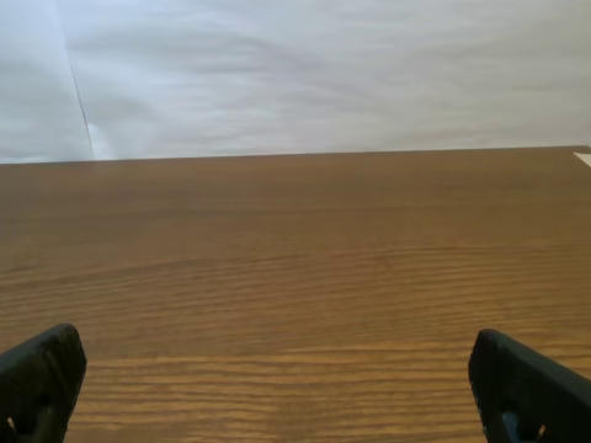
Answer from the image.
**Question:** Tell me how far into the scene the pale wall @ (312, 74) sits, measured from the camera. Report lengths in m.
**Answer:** About 0.566 m from the camera.

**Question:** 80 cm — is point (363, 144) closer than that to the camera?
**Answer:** yes

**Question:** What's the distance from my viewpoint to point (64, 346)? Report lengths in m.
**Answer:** Roughly 0.089 m.

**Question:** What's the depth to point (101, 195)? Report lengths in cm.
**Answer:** It's 51.2 cm away.

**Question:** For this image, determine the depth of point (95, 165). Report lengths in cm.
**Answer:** Looks like 58.5 cm.

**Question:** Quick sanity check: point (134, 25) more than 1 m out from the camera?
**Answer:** no

